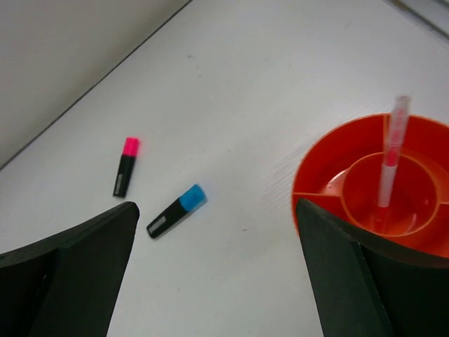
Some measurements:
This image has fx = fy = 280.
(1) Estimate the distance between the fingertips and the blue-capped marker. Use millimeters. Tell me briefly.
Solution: The fingertips are 240mm from the blue-capped marker.
